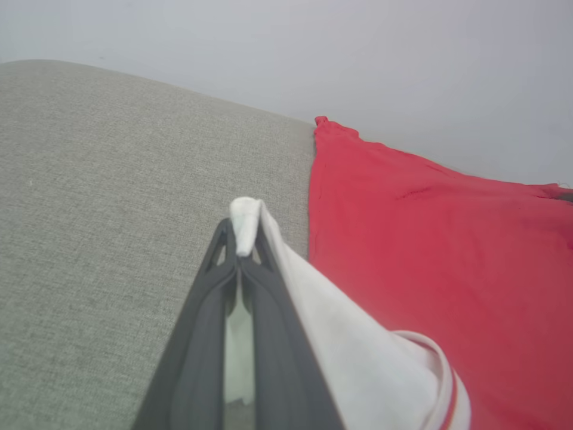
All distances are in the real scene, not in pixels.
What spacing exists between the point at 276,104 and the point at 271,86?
36 mm

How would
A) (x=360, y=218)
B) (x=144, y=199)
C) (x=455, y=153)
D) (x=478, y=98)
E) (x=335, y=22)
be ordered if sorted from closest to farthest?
(x=144, y=199) → (x=360, y=218) → (x=335, y=22) → (x=478, y=98) → (x=455, y=153)

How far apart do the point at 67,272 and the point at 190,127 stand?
197 mm

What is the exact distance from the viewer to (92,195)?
0.195 m

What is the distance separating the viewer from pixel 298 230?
0.235 m

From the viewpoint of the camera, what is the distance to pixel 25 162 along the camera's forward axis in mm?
197

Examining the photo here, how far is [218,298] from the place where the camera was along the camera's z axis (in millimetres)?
71

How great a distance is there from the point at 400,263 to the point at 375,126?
0.443 m

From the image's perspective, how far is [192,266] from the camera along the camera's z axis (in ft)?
0.598

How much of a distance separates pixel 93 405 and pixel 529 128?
800mm

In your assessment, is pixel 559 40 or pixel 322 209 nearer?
pixel 322 209

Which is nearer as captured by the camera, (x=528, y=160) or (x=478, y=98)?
(x=478, y=98)

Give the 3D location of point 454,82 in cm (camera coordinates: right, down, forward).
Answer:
(30.9, -24.6, 56.4)

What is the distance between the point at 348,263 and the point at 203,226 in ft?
0.362

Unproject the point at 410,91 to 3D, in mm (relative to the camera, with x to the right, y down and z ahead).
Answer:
(235, -237, 576)

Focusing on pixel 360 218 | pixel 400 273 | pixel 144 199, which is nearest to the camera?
pixel 144 199

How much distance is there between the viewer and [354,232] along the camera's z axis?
257mm

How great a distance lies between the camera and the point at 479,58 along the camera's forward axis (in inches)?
21.16

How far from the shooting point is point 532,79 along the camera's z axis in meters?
0.559

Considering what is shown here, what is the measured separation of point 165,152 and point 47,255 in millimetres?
131

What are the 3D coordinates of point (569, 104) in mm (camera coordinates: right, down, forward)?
(537, -209, 587)

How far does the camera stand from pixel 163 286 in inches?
6.56

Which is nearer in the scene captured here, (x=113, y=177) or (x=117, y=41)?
(x=113, y=177)
